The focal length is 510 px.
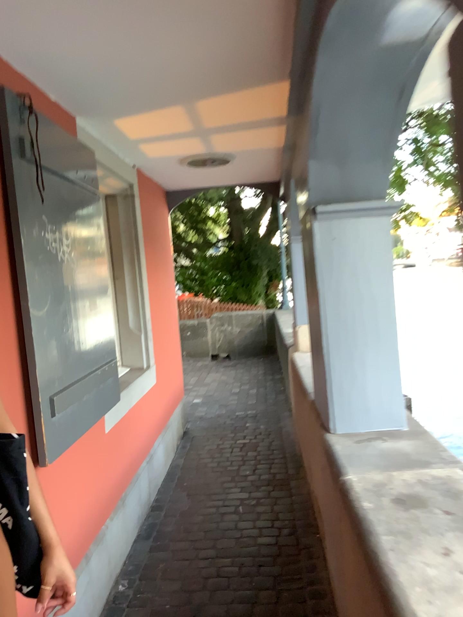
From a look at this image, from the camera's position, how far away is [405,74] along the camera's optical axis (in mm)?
1511

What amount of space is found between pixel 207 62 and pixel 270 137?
3.83 ft

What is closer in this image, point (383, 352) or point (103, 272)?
point (383, 352)

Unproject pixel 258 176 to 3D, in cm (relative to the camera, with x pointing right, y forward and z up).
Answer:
(23, 430, 106)

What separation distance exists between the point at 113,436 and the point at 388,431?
1.33m

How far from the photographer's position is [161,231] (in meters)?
4.15

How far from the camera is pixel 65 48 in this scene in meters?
1.71

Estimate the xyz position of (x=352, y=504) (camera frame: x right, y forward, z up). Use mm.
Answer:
(354, 1488, -588)

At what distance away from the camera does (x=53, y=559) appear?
3.48 ft

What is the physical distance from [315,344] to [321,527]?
91 cm

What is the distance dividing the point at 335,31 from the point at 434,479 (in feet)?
4.31

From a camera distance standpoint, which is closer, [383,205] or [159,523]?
[383,205]

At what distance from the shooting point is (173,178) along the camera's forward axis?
14.0 feet

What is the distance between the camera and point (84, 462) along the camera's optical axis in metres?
2.14

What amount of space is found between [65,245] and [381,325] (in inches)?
50.7

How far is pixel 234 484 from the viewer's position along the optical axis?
331 cm

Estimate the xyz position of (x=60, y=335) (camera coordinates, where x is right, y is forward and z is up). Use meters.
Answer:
(-0.62, 1.86, -0.12)

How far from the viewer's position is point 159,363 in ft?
12.7

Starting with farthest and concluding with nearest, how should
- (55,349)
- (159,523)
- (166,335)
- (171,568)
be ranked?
1. (166,335)
2. (159,523)
3. (171,568)
4. (55,349)

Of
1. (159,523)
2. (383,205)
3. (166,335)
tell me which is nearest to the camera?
(383,205)

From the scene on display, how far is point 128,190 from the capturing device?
3375 mm

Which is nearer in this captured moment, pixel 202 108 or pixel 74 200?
pixel 74 200

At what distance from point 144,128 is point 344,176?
1.24 m
